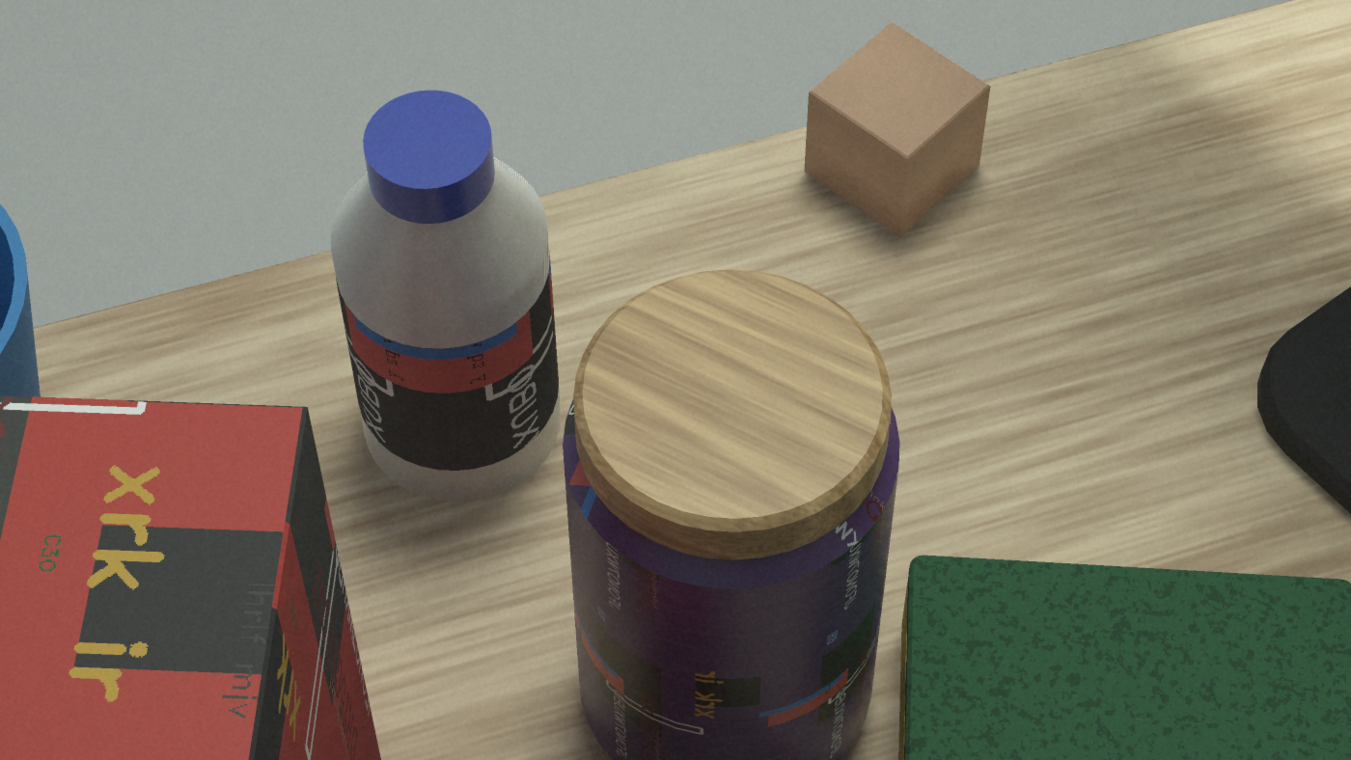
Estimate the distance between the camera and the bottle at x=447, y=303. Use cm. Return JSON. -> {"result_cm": 63.2}
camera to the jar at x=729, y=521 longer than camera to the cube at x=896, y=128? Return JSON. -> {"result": false}
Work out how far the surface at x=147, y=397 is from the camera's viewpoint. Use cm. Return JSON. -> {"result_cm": 72.0}
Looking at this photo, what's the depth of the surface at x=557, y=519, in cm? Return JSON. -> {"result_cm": 69.7}
